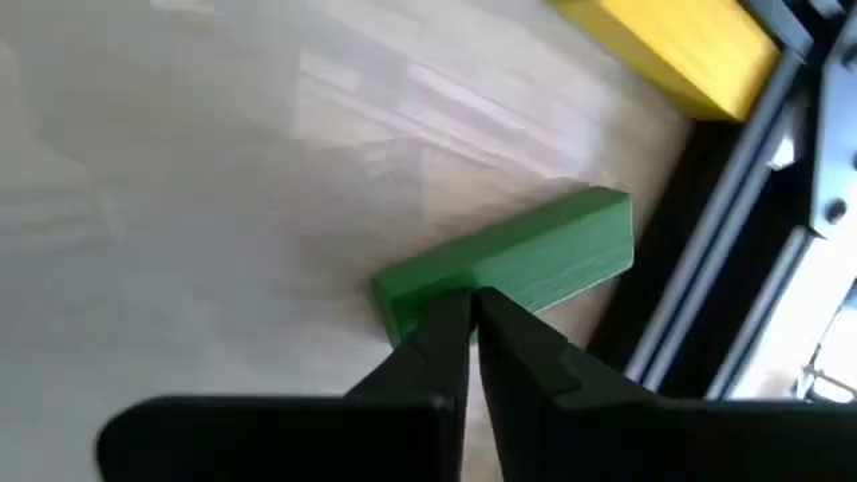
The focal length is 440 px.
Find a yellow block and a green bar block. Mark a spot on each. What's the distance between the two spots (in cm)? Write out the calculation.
Yellow block: pixel (691, 42), depth ≈ 11.2 cm
Green bar block: pixel (549, 253), depth ≈ 11.4 cm
Difference in the image plane ≈ 6.6 cm
Depth difference = 11.4 − 11.2 = 0.2 cm
Total distance = √(difference in the image plane² + depth difference²) = √(6.6² + 0.2²) = 6.6 cm
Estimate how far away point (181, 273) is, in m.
0.094
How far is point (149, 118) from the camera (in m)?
0.084
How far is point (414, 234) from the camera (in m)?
0.112
